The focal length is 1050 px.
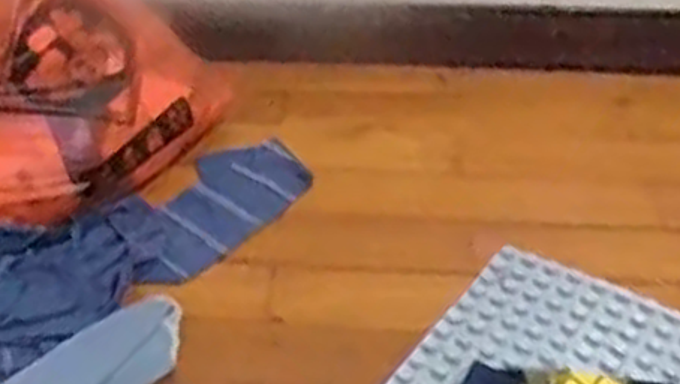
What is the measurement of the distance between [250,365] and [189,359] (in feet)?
0.20

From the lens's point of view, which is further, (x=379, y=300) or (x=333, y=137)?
(x=333, y=137)

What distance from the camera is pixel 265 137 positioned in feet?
4.37

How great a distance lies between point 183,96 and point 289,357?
0.33 metres

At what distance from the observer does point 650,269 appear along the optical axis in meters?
1.20

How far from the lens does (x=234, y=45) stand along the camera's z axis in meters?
1.36

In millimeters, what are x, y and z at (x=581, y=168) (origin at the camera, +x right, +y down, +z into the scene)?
(295, -31, 1365)

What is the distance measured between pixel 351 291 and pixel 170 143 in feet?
0.90

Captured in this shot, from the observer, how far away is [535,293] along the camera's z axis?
0.73 m

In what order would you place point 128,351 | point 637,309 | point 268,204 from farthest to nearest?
point 268,204 > point 128,351 > point 637,309

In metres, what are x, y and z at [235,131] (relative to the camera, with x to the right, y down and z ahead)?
(-0.131, -0.076, 1.318)

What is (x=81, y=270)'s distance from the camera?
1119 mm

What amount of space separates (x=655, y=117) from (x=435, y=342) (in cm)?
82.2

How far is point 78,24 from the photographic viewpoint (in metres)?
1.12

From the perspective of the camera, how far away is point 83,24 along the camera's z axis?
112.1 cm

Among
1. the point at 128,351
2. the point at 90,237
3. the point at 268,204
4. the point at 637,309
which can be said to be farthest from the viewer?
the point at 268,204

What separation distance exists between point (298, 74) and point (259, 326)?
40.5cm

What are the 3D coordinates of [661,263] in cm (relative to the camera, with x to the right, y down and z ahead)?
(33.8, 7.4, 120.1)

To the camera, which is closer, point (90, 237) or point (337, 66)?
point (90, 237)

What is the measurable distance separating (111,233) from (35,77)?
0.20 metres

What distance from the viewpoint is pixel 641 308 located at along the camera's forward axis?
721 mm

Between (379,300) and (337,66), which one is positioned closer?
(379,300)

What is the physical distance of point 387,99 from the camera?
1.40 metres
